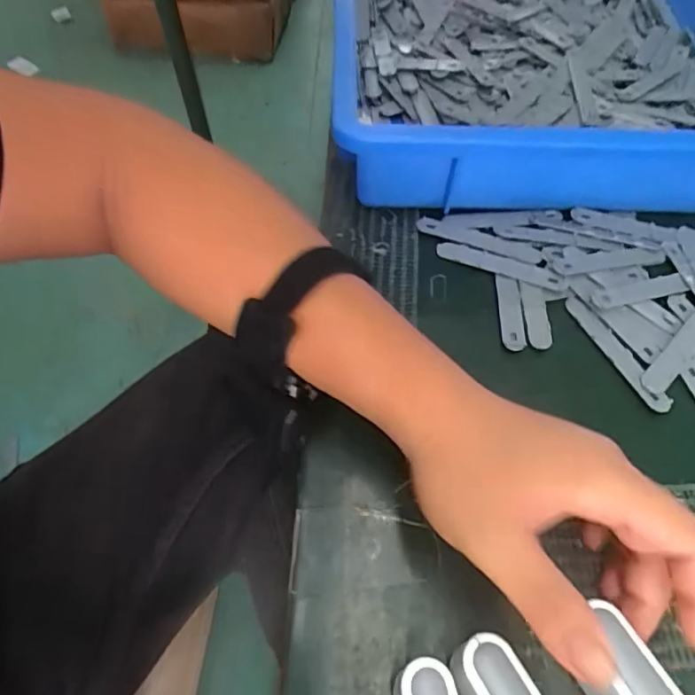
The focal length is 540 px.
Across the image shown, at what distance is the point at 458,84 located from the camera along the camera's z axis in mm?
478

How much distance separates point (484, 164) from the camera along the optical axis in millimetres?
364

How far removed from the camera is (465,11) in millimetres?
530

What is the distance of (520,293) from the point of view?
37.9 centimetres

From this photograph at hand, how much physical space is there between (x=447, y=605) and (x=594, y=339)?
0.200 m

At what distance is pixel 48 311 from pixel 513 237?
1226 mm

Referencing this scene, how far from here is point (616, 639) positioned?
9.24 inches

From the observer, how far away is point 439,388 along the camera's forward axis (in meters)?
0.266

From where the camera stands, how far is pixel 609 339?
36.0cm

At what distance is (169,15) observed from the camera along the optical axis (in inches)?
40.11

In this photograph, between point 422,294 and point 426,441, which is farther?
point 422,294

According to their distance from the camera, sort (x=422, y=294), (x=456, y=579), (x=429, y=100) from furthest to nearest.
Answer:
(x=429, y=100), (x=422, y=294), (x=456, y=579)

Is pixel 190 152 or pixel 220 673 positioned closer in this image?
pixel 190 152

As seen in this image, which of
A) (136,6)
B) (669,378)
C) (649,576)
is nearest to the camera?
(649,576)

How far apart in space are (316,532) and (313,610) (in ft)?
0.127

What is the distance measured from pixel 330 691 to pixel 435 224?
315 mm

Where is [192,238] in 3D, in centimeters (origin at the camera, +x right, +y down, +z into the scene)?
(-8.1, -5.7, 27.9)

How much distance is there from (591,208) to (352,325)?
262 mm

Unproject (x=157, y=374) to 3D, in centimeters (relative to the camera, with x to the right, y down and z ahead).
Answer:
(-16.2, 2.3, 45.6)

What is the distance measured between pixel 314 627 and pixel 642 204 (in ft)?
1.253

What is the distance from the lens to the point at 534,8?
0.554 metres

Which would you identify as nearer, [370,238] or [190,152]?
[190,152]

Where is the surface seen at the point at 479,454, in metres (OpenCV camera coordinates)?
(0.061, 0.049, 0.247)
